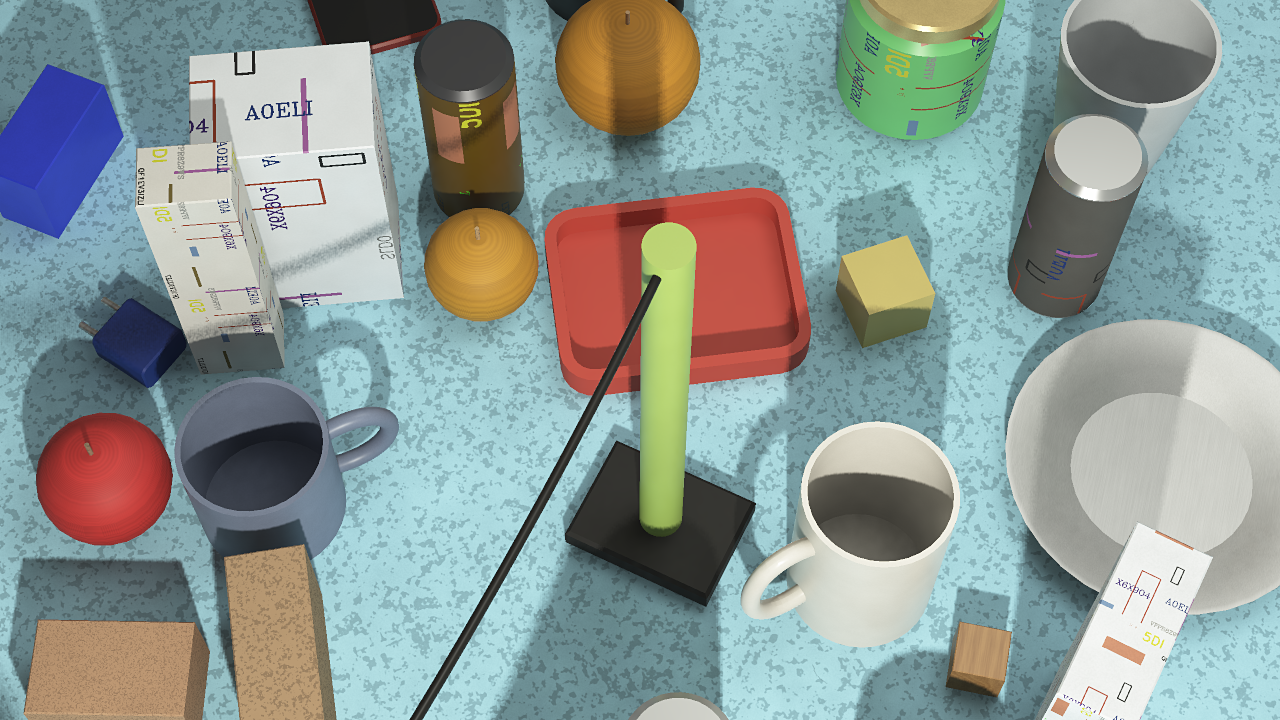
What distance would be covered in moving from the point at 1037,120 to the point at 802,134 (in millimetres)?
140

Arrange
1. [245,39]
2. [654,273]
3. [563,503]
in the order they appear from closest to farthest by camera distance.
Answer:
[654,273] < [563,503] < [245,39]

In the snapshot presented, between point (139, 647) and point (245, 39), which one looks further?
point (245, 39)

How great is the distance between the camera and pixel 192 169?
1.047 m

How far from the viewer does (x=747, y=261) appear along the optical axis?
4.030ft

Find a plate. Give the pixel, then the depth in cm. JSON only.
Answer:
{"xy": [1153, 453], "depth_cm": 117.3}

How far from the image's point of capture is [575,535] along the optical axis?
3.737 feet

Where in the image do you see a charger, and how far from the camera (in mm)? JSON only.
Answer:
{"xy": [137, 341], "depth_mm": 1182}

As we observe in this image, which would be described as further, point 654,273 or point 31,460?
point 31,460

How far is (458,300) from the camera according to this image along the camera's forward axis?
1.175m

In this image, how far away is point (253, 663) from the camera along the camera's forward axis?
1.045m

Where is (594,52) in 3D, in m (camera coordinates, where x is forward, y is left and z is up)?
(1.211, 0.026, 0.173)

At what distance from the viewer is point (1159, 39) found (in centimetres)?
122.3

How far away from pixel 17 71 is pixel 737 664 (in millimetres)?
563

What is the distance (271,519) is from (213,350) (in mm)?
131

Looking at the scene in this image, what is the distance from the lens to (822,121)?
1276 millimetres

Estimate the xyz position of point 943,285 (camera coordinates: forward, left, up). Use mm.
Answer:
(1225, -172, 42)

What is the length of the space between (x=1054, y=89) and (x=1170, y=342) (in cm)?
18.5

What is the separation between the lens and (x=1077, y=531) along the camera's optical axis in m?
1.146
